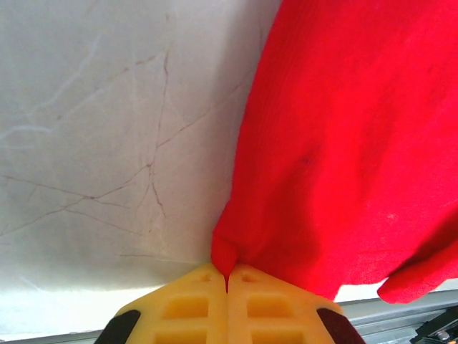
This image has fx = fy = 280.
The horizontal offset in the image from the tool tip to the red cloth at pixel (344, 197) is 3.3cm to the right.
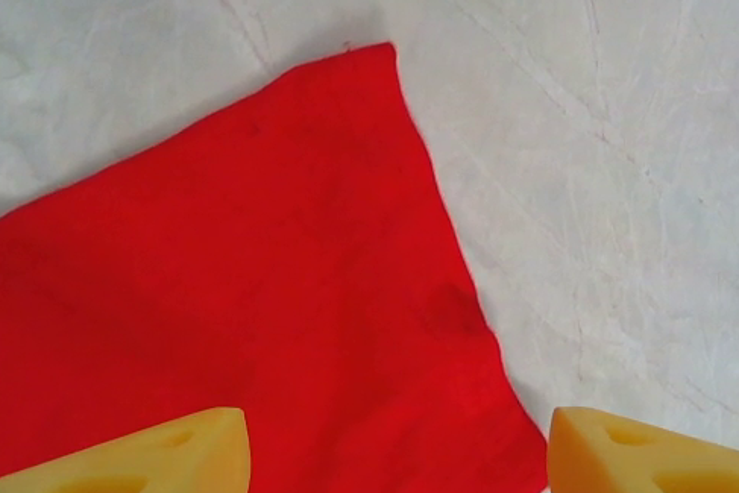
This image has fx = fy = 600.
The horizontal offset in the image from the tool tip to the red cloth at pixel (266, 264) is 3.5cm to the left.
